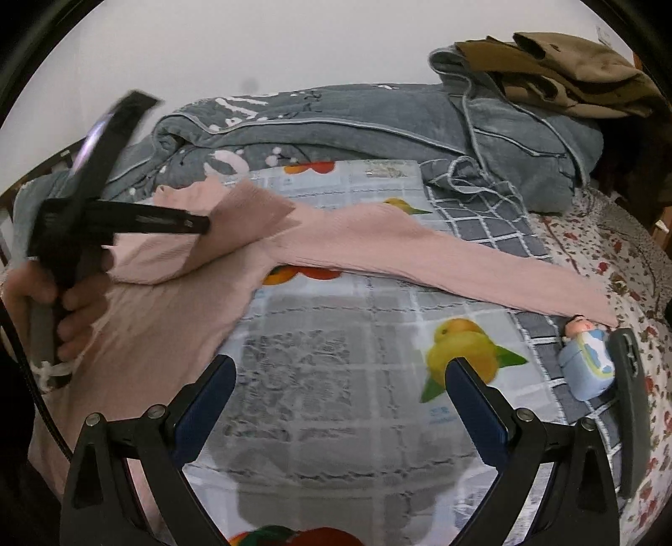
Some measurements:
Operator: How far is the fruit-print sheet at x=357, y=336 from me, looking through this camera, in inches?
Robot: 7.0 in.
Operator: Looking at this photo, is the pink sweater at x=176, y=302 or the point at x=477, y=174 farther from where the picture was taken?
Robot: The point at x=477, y=174.
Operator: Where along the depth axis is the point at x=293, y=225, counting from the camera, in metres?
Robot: 0.278 m.
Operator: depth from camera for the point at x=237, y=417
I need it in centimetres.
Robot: 13.1 cm.
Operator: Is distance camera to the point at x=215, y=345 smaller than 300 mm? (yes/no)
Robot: Yes.
